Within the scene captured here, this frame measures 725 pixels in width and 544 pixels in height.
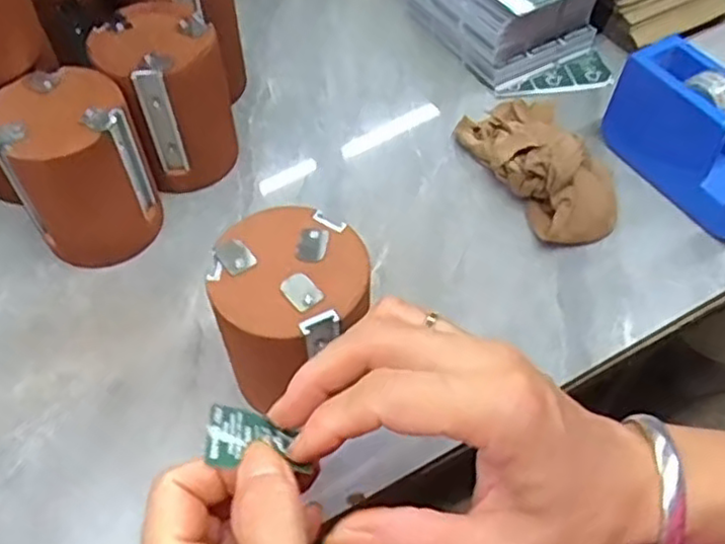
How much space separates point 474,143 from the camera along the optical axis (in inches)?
19.96

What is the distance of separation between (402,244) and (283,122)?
148 millimetres

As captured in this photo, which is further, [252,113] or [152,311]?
[252,113]

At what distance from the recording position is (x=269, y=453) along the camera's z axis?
24.9cm

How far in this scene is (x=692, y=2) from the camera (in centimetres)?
60.4

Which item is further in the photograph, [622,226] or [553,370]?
[622,226]

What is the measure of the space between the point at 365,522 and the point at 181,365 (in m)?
0.218

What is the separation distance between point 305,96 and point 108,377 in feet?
0.882

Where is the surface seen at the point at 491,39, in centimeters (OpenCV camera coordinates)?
(9.9, -17.8, 53.7)

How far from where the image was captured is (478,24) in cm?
54.4

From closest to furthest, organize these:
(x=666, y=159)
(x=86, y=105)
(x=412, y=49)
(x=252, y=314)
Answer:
1. (x=252, y=314)
2. (x=86, y=105)
3. (x=666, y=159)
4. (x=412, y=49)

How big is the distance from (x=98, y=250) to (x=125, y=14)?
152 mm

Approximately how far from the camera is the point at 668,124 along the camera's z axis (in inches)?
19.87

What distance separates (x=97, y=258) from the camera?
453 mm

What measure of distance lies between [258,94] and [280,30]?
0.082m

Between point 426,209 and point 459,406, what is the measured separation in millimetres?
282

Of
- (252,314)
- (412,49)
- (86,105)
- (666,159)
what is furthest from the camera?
(412,49)

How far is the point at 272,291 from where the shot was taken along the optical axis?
33.0 centimetres

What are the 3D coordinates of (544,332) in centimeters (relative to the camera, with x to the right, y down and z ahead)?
(11.4, 3.8, 43.1)

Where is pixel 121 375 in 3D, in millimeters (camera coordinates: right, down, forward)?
(-144, 62, 415)

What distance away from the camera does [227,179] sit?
0.510 metres

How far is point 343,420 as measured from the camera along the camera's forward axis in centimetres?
24.0

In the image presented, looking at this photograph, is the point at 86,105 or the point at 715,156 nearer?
the point at 86,105
